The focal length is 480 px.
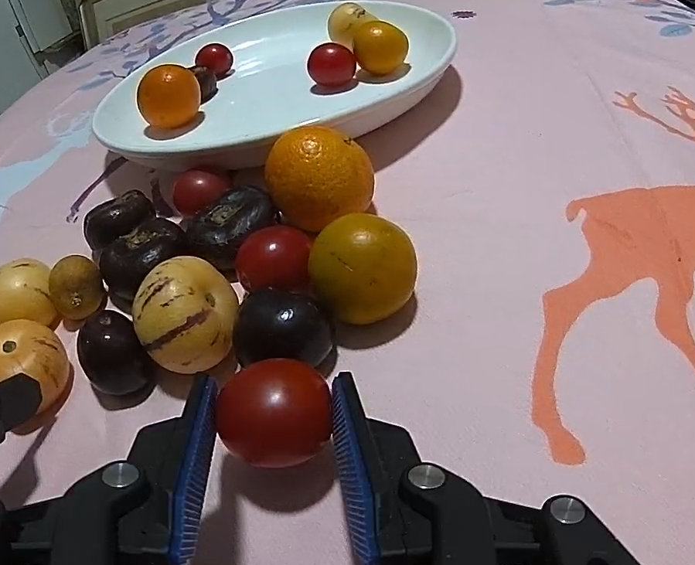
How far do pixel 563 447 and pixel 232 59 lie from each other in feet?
1.19

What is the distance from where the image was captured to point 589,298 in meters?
0.16

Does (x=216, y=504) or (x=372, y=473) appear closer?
(x=372, y=473)

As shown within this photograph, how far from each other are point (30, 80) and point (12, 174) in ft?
4.47

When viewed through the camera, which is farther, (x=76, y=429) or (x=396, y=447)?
(x=76, y=429)

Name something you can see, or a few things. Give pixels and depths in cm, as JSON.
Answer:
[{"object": "red tomato", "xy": [273, 411], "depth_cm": 11.1}, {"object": "pink deer-print cloth", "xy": [619, 357], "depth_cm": 13.9}]

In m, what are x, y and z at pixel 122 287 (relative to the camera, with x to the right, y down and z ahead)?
(-0.096, 0.002, 0.188)

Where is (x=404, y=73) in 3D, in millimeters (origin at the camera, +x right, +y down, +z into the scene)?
(42, -140, 300)

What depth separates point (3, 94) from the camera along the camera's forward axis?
1176mm

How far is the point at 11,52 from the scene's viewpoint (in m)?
1.17

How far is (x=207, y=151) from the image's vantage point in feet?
0.70

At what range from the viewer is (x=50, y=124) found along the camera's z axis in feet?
1.33

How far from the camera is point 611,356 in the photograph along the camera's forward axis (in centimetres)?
14.1

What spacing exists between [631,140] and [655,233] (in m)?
0.08

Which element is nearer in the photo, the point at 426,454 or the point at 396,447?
the point at 396,447

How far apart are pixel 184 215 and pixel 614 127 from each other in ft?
0.78

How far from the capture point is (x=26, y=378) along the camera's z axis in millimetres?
136

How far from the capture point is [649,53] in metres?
0.29
